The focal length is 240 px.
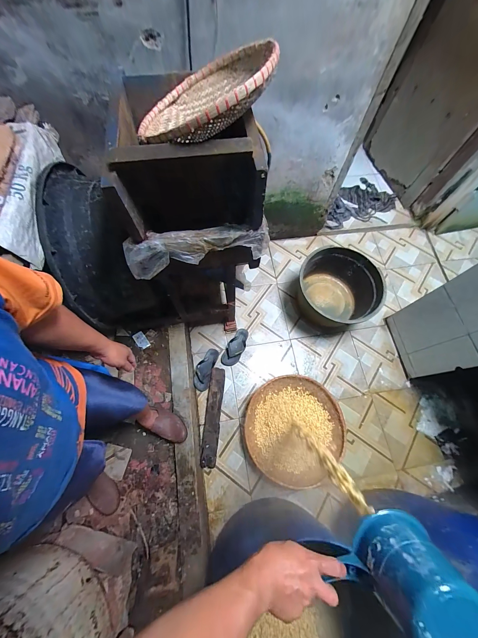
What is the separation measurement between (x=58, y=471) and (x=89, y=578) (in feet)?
2.477

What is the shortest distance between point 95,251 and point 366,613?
1.808 m

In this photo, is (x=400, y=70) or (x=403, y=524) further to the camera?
(x=400, y=70)

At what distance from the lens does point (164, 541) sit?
1006mm

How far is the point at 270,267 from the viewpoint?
1.673m

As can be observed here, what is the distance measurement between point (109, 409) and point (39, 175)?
0.753m

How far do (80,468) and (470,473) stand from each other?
1902 millimetres

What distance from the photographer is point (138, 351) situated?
4.329ft

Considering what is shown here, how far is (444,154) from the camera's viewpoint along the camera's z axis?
1.501 m

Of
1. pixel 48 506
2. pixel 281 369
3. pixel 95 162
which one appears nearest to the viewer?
pixel 48 506

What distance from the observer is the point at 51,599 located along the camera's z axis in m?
0.671

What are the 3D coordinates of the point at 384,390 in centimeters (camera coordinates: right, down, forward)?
(88.0, 43.4, 145.0)

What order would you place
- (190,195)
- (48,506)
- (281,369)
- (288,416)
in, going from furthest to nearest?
(281,369) > (288,416) > (190,195) > (48,506)

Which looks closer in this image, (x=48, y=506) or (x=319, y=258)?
(x=48, y=506)

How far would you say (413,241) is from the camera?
177.0 cm

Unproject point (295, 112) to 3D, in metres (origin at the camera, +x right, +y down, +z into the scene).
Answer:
(0.237, -0.864, 1.001)

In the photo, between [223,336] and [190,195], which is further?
[223,336]

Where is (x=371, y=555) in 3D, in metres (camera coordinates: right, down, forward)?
(0.213, 0.379, 0.383)

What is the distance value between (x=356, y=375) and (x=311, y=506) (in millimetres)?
755

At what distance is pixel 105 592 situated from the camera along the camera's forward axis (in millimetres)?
807

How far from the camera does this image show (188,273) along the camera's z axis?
92.4 centimetres

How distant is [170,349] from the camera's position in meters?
1.316

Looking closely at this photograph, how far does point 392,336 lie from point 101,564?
1817 millimetres
